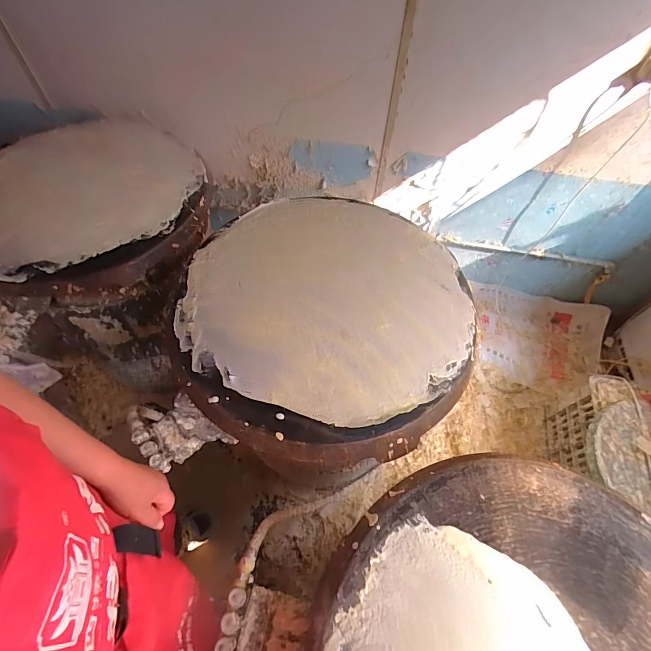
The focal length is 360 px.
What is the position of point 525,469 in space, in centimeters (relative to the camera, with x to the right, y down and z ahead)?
(33.1, 23.8, 60.3)

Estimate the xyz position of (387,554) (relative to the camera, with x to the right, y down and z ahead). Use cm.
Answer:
(9.1, 33.3, 52.9)

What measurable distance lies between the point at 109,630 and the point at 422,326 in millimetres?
637

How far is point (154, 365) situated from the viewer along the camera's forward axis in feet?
4.020

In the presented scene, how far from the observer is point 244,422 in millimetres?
630

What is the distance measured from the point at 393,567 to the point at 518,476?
252 mm

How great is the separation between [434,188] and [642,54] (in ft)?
1.957

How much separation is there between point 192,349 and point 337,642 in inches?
19.93

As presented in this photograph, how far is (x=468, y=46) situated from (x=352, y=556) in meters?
1.201

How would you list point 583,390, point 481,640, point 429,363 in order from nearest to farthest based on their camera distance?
point 481,640
point 429,363
point 583,390

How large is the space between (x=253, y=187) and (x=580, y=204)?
46.24 inches

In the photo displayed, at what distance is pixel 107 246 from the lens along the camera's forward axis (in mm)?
849

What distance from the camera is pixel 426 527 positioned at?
54.9 centimetres

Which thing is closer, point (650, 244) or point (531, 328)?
point (650, 244)

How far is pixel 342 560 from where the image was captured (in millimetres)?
536

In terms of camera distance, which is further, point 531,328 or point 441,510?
point 531,328

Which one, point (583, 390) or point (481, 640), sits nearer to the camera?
point (481, 640)

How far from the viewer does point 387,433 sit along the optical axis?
2.070ft

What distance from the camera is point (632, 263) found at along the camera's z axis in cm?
142.4

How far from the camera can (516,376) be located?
60.09 inches

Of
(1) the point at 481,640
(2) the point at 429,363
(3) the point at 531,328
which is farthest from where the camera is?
(3) the point at 531,328

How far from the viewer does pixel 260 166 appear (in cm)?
134.2

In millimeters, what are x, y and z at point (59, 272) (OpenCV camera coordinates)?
(-578, -116, 792)
